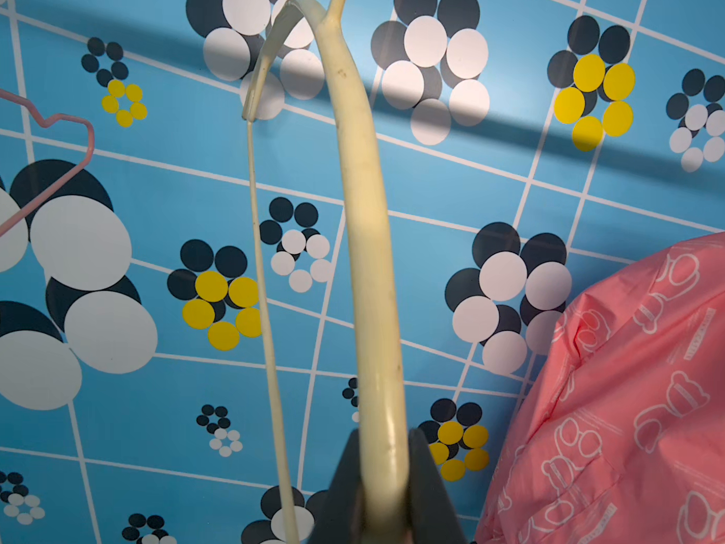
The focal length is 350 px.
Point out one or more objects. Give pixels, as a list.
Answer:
- cream plastic hanger (371, 282)

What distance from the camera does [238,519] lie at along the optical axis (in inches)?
19.95

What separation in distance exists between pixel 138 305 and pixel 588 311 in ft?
1.55

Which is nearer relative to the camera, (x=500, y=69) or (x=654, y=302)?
(x=654, y=302)

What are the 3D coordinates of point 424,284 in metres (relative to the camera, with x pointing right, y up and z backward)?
(0.073, -0.012, -0.402)

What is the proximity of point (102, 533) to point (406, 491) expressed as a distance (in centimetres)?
62.6

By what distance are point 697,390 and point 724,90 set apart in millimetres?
303

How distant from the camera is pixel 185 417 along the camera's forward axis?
1.490ft

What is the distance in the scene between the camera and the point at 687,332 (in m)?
0.26

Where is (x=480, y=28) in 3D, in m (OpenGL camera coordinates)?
(0.115, 0.222, -0.321)

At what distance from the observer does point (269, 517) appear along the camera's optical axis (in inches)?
19.93

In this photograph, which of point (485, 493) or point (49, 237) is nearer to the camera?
point (49, 237)

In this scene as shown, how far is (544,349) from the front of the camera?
0.43 metres

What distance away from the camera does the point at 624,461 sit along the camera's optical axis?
28.8cm

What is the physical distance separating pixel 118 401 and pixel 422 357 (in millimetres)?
371

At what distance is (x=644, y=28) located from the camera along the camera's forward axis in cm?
32.1

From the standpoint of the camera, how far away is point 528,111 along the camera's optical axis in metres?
0.34

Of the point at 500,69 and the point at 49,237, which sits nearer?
the point at 500,69
